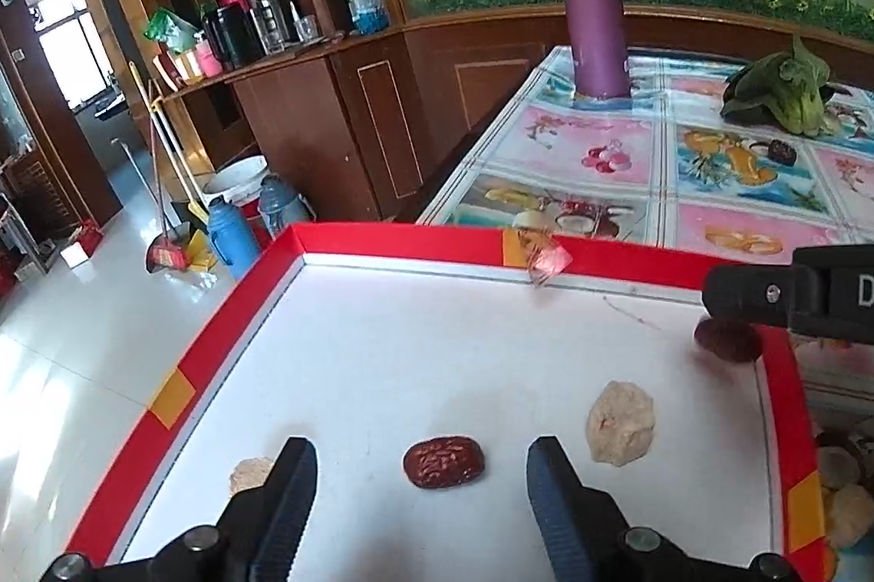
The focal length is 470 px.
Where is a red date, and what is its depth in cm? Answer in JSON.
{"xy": [443, 462], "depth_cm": 16.3}
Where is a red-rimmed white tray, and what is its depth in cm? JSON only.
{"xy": [367, 341], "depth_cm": 22.9}
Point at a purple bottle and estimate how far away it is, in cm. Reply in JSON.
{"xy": [588, 34], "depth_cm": 39.3}
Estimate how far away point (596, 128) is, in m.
0.378
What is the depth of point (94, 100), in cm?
343.0
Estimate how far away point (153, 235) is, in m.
2.378
